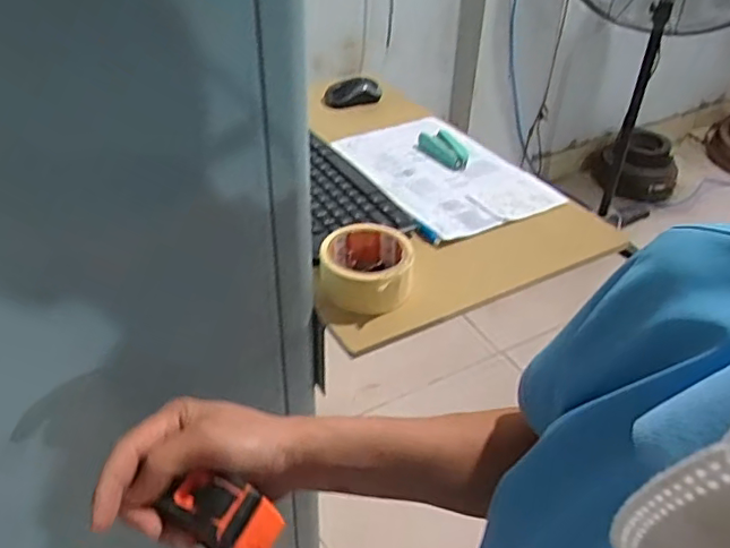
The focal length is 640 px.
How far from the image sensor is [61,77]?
0.402 meters

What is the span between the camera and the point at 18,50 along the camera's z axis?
37.7 cm

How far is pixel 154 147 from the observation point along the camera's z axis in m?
0.465

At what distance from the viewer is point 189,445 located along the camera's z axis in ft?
1.367

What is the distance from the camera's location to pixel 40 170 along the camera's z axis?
1.417ft

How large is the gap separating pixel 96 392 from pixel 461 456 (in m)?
0.318

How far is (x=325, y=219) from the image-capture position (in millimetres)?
771

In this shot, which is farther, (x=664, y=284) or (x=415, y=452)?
(x=415, y=452)

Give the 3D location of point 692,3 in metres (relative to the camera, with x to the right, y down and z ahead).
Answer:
(1.161, -0.959, 2.290)

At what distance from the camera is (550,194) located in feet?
2.859

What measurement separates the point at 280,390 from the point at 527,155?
2306 mm

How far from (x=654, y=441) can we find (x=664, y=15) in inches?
90.14

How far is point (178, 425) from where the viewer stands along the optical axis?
1.436 feet

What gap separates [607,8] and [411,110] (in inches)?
68.17

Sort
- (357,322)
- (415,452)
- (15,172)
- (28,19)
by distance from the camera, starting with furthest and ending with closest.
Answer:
1. (357,322)
2. (415,452)
3. (15,172)
4. (28,19)

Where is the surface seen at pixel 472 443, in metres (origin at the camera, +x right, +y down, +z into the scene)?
(0.083, 0.131, 0.498)

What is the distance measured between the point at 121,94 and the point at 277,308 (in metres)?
0.260

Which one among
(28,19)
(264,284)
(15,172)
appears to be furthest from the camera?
(264,284)

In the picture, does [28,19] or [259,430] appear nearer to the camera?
[28,19]

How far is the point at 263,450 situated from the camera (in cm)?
43.3

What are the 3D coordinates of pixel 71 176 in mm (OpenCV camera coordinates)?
(-204, -68, 448)

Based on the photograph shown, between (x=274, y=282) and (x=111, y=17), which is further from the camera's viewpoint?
(x=274, y=282)

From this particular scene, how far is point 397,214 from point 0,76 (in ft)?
1.625
